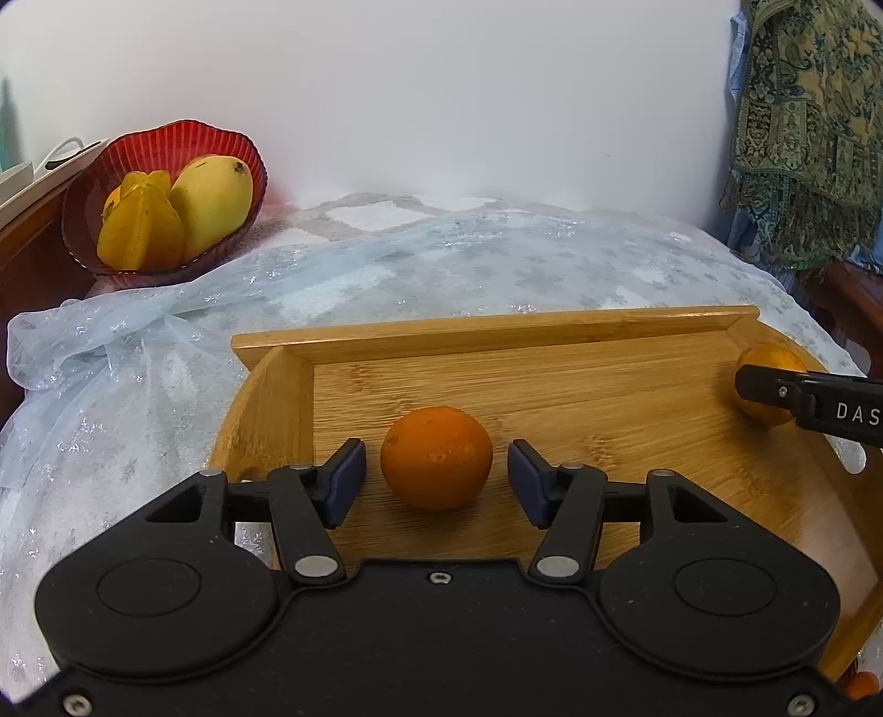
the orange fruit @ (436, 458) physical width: 0.04 metres
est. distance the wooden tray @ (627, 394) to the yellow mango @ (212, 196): 0.33 metres
